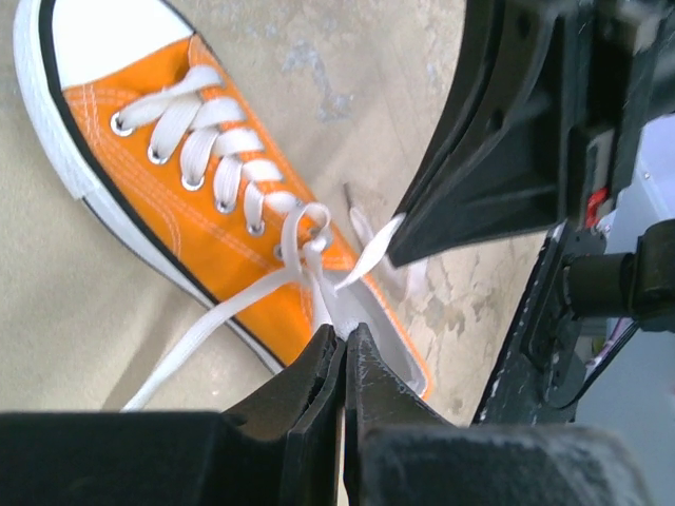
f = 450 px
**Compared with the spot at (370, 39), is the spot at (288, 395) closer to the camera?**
yes

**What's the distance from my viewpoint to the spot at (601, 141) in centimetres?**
16.0 cm

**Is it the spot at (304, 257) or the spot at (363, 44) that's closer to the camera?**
the spot at (304, 257)

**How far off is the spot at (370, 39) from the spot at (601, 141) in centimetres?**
21.6 cm

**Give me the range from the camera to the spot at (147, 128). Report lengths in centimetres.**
19.4 cm

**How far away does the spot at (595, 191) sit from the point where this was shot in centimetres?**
17.7 cm

